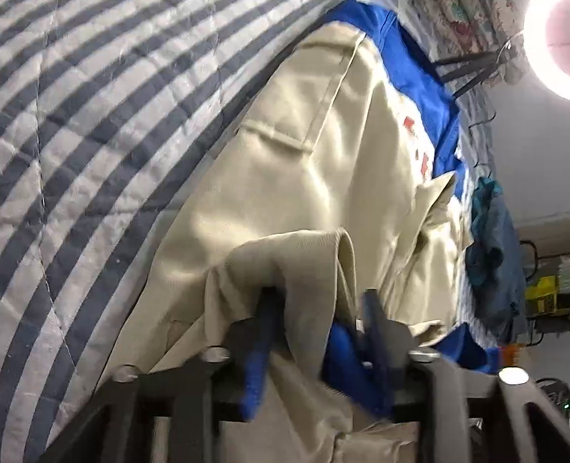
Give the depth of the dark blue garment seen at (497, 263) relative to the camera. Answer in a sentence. In camera coordinates, the dark blue garment seen at (497, 263) has a depth of 41.8 centimetres.
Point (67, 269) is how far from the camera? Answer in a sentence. Point (67, 269) appears at a camera distance of 10.4 centimetres.
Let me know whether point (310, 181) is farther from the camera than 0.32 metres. No.
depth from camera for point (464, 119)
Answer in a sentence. Relative to the camera, point (464, 119) sits at a depth of 70.0 centimetres.
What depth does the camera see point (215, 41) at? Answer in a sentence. In this image, the depth of point (215, 41) is roughly 16.8 centimetres.
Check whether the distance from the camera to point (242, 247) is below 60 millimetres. No.
